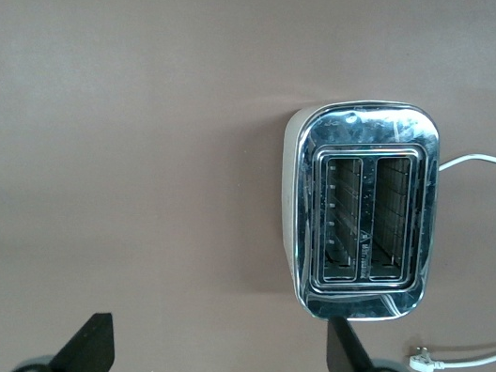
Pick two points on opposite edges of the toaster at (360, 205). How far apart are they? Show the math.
True size: about 24.3 cm
Edges: (360, 101), (360, 318)
Apparent size = 318 - 101 = 217 px
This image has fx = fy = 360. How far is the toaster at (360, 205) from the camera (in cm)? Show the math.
Distance = focal length * true size / apparent size = 360 * 24.3 / 217 = 40.3 cm
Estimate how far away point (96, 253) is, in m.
0.59
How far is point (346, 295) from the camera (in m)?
0.41
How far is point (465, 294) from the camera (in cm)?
60.6
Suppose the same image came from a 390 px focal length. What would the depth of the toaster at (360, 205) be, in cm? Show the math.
Distance = focal length * true size / apparent size = 390 * 24.3 / 217 = 43.7 cm
